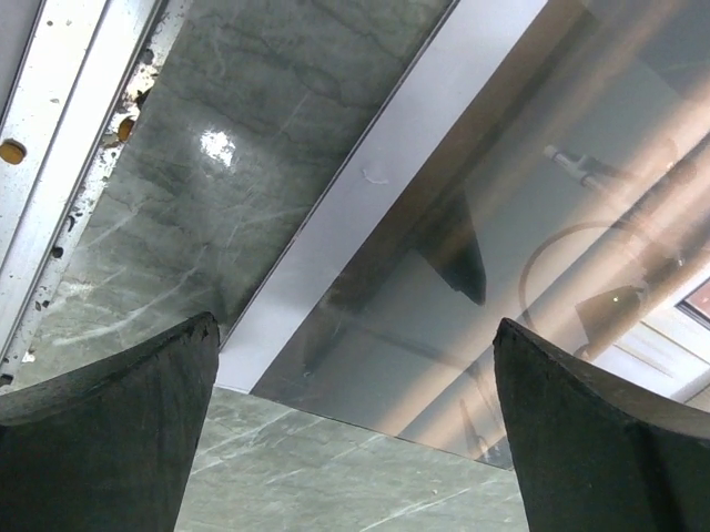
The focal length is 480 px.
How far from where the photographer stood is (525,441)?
115 mm

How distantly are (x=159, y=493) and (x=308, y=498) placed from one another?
132 mm

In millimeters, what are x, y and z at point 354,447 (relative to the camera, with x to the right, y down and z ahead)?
(0, 78, 205)

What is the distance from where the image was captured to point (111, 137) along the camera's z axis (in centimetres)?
12.2

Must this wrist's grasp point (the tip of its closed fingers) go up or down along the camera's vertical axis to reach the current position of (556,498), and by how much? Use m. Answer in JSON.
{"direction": "down", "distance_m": 0.029}

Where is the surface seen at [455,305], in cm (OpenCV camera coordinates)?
(3.4, 1.3, 15.9)

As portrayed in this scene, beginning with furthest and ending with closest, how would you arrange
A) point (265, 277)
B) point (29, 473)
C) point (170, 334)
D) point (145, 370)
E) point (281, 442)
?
point (281, 442)
point (265, 277)
point (170, 334)
point (145, 370)
point (29, 473)

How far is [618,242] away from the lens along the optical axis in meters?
0.148

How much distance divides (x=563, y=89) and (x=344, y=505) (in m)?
0.207

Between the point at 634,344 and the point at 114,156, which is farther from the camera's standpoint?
the point at 634,344

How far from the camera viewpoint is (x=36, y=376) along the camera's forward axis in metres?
0.163

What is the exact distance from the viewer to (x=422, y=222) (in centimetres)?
13.9

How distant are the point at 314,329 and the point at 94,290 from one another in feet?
0.221

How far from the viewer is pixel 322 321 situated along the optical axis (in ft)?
0.524

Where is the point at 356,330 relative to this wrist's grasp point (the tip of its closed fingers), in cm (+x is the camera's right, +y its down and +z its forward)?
(0.0, 0.4, 1.4)

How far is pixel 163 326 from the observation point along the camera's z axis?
15.5cm

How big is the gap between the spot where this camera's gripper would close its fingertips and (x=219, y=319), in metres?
0.045

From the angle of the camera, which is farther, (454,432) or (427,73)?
(454,432)

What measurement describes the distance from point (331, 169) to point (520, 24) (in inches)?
2.27

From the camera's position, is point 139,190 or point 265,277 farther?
point 265,277

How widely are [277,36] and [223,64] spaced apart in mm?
14

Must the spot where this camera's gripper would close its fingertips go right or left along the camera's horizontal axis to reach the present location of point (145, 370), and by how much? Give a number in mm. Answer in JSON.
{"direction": "left", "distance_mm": 45}

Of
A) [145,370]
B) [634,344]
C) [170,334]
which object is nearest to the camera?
[145,370]

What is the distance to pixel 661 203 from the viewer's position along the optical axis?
0.462 feet

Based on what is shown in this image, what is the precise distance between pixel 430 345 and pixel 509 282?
3.6 cm

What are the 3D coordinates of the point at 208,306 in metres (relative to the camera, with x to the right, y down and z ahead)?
(-0.046, 0.013, 0.153)

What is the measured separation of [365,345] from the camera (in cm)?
16.7
